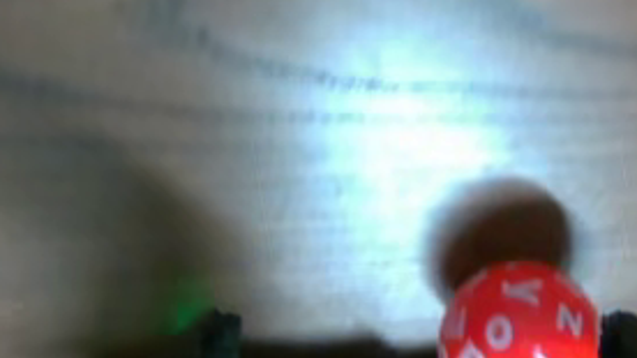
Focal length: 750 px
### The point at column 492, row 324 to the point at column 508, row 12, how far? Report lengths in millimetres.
Roughly 111 millimeters.

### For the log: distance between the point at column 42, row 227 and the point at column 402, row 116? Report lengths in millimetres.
About 147 millimeters apart.

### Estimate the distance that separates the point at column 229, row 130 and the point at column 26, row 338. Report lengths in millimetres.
I get 134 millimeters.

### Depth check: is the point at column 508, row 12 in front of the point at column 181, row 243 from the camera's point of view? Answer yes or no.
yes

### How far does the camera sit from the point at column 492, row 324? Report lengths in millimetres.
Depth: 269 millimeters.

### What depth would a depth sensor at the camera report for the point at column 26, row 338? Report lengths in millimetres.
Depth: 339 millimeters.

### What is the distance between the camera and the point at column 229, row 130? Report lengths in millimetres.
It's 282 millimeters away.

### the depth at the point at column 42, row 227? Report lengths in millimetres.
309 millimeters, roughly.

